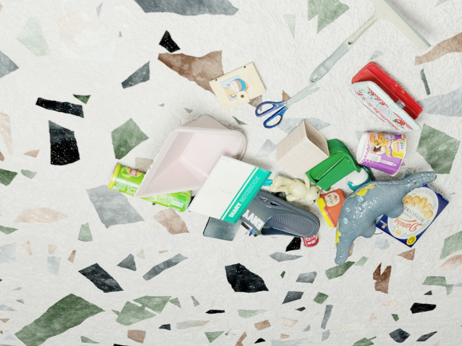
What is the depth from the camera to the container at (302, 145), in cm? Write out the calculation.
Edge pixels: (282, 169), (320, 133)
True span parallel to the image plane ~ 13.4 cm
Span in pixels = sqrt((320 - 282)**2 + (169 - 133)**2) = 52 px
Focal length ~ 450 px
Distance from the camera = focal length * true span / span in pixels = 450 * 13.4 / 52 = 116.0 cm
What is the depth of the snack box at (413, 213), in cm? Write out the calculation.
Edge pixels: (433, 189), (393, 237)
True span parallel to the image plane ~ 17.8 cm
Span in pixels = sqrt((433 - 393)**2 + (237 - 189)**2) = 62 px
Distance from the camera = focal length * true span / span in pixels = 450 * 17.8 / 62 = 129.2 cm
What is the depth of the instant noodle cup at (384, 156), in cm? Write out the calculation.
Edge pixels: (356, 154), (405, 153)
True span parallel to the image plane ~ 12.6 cm
Span in pixels = sqrt((405 - 356)**2 + (154 - 153)**2) = 49 px
Distance from the camera = focal length * true span / span in pixels = 450 * 12.6 / 49 = 115.7 cm
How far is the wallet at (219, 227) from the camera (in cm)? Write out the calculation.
Edge pixels: (205, 225), (237, 231)
True span parallel to the image plane ~ 9.8 cm
Span in pixels = sqrt((237 - 205)**2 + (231 - 225)**2) = 33 px
Distance from the camera = focal length * true span / span in pixels = 450 * 9.8 / 33 = 133.6 cm
